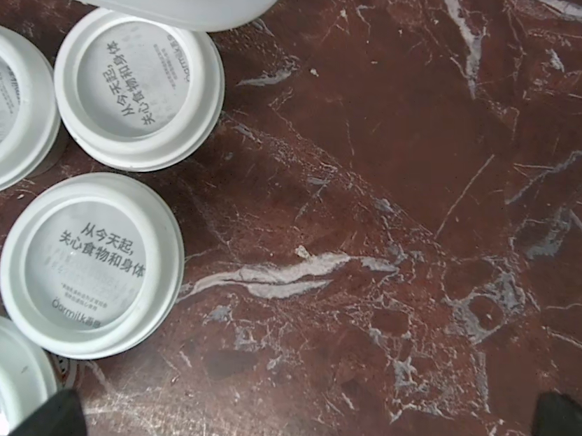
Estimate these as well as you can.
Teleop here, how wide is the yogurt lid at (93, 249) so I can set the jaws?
7.0 cm.
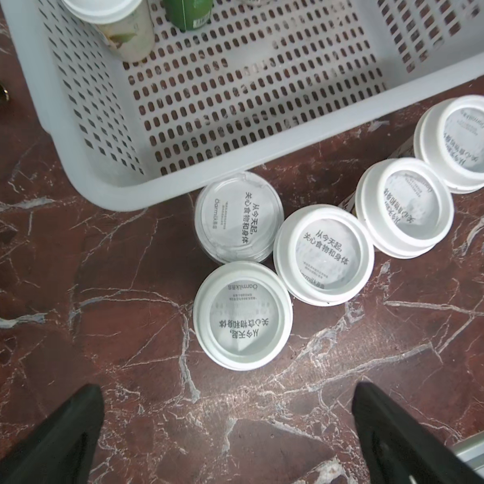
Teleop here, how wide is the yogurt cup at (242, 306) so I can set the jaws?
6.9 cm.
